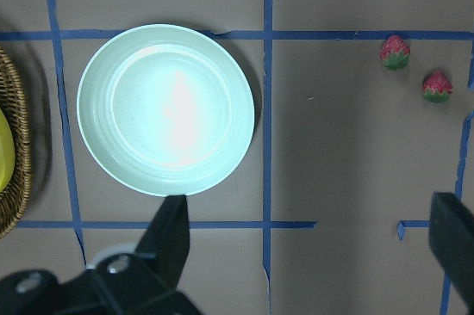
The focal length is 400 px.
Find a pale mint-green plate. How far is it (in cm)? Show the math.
Position in the image: (166, 108)
Opposite edges: (76, 110), (254, 110)
Size in pixels = 254 - 76 = 178 px
Real size: about 19.5 cm
Depth = focal length * real size / size in pixels = 400 * 19.5 / 178 = 43.8 cm
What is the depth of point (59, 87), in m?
0.46
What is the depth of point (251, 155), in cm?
48.2
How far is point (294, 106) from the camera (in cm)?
46.9
